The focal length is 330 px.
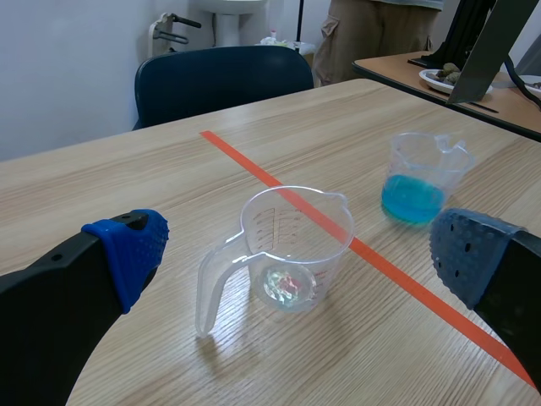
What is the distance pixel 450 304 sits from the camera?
32.3 centimetres

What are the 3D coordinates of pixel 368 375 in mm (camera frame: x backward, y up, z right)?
(-263, -133, 76)

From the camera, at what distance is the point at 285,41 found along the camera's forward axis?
2366 mm

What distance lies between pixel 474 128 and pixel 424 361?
0.579 metres

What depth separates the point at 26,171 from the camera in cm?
43.9

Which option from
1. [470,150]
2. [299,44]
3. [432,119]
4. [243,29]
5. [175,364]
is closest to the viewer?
[175,364]

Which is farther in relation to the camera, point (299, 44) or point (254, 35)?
point (254, 35)

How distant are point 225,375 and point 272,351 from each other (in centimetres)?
4.2

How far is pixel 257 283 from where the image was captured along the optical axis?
0.932ft

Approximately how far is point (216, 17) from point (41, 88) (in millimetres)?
1434

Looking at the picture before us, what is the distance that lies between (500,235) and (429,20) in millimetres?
1446

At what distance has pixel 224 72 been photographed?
70.8 cm

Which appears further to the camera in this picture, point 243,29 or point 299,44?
point 243,29

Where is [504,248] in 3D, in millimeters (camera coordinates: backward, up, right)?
(-77, -9, 54)

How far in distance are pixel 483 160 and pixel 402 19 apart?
0.883 m

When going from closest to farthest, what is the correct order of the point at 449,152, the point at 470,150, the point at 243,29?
the point at 449,152 → the point at 470,150 → the point at 243,29

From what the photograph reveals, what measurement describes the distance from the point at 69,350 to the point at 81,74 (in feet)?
6.224

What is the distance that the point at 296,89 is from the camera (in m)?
0.792

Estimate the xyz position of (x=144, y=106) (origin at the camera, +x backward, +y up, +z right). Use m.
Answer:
(-0.608, 0.189, -0.237)

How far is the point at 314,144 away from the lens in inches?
22.32

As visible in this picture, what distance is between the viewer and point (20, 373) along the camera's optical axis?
0.063 metres

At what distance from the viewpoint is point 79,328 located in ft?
0.252

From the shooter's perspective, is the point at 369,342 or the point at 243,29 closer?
the point at 369,342
